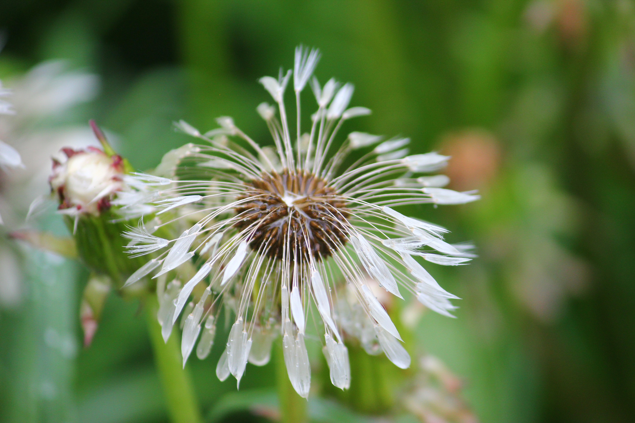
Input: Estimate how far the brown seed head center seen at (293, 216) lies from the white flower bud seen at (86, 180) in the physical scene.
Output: It comes to 21 millimetres.
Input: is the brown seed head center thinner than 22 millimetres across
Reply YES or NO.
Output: YES.
